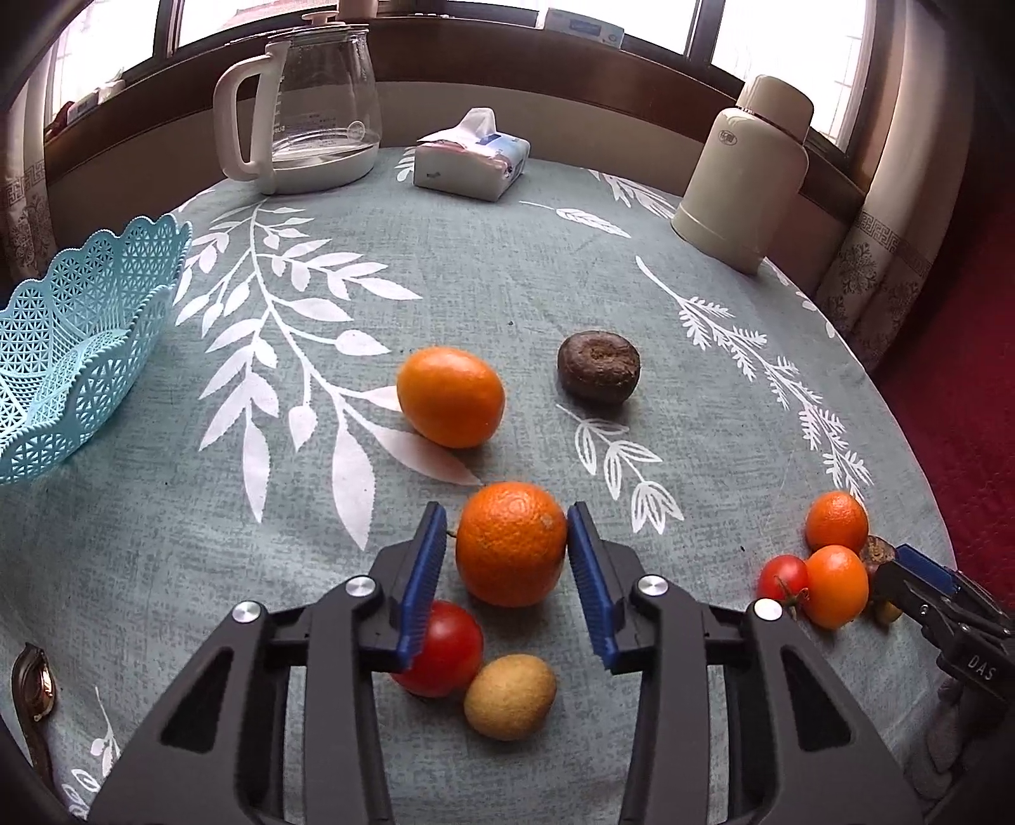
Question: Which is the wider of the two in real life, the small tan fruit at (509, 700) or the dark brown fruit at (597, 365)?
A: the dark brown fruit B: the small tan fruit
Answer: A

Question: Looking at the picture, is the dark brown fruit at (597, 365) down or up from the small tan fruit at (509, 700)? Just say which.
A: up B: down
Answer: A

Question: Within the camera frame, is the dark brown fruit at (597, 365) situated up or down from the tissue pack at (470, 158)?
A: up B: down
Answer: B

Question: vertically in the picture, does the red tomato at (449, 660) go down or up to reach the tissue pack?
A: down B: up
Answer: B

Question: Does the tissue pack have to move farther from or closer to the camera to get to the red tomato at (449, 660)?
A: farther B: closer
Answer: B

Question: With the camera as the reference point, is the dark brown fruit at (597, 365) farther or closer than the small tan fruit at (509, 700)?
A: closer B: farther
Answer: B

